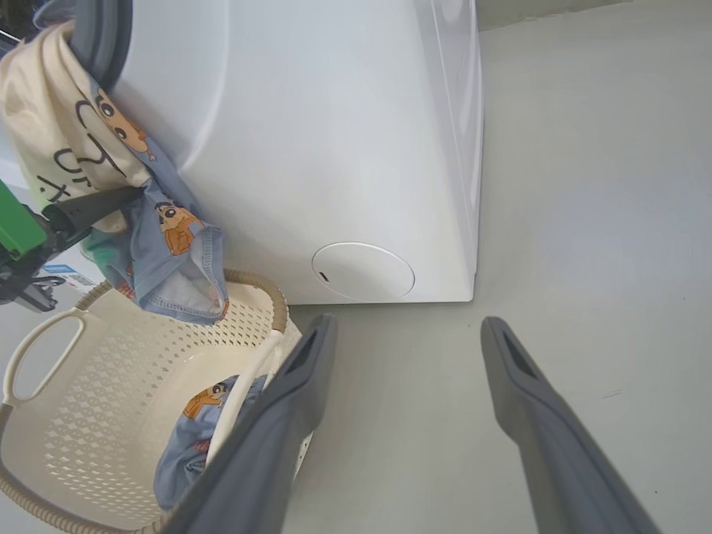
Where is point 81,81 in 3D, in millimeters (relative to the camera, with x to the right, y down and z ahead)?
(-186, -126, 257)

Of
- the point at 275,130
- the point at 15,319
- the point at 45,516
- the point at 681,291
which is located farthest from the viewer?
the point at 15,319

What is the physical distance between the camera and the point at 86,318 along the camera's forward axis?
423mm

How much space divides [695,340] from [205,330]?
0.529m

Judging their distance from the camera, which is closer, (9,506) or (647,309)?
(647,309)

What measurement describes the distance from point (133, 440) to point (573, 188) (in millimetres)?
623

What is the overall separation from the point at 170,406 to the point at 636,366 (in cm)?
51.8

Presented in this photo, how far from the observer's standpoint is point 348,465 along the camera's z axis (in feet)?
1.126

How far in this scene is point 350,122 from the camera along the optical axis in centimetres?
22.5

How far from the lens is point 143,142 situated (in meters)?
0.289

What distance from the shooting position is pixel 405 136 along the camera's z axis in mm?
223

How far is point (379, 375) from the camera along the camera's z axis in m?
0.386

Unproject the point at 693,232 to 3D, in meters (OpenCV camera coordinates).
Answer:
(0.358, -0.037, 0.340)

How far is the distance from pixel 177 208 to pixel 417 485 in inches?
12.20

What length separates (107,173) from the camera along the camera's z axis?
0.287 m

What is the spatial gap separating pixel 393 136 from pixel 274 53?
0.080 meters

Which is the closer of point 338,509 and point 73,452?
point 338,509

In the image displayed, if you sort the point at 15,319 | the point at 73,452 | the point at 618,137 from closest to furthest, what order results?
the point at 73,452
the point at 618,137
the point at 15,319

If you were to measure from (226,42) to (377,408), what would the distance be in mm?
324

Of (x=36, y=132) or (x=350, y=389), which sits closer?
(x=36, y=132)

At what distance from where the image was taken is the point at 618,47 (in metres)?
0.559

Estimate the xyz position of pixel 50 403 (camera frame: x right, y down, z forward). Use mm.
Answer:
(-312, 140, 393)

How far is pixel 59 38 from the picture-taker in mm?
248
